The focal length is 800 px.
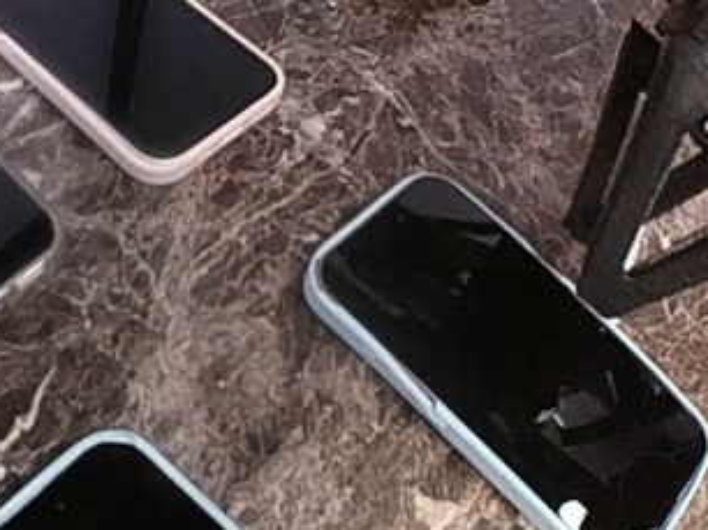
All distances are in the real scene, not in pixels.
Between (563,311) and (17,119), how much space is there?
0.210 metres

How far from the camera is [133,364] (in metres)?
0.236

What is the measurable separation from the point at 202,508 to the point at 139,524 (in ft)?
0.058

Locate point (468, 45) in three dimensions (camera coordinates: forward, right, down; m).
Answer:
(0.357, 0.055, -0.100)

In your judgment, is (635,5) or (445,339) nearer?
(445,339)

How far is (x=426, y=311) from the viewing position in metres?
0.260

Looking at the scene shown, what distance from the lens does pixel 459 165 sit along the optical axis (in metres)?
0.315

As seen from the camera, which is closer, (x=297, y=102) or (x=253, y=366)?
(x=253, y=366)

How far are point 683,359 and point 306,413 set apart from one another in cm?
15.4

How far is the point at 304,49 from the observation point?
0.326 m

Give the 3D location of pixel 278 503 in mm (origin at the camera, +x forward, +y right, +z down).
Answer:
(227, -21, 70)

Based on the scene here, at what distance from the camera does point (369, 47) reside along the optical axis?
0.338 meters

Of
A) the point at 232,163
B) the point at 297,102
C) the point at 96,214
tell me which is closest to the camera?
the point at 96,214

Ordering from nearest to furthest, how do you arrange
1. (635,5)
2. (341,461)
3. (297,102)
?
1. (341,461)
2. (297,102)
3. (635,5)

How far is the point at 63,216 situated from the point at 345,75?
0.133 metres

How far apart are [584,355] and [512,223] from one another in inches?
2.49

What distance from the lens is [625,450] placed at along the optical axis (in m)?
0.254

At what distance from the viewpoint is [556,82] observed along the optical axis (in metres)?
0.359

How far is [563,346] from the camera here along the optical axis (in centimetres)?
26.7

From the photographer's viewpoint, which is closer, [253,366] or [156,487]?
[156,487]

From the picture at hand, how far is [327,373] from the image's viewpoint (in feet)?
0.830

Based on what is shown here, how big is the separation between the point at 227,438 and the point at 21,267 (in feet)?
0.273

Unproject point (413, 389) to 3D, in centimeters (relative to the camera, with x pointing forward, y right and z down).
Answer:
(24.7, 1.9, 3.9)
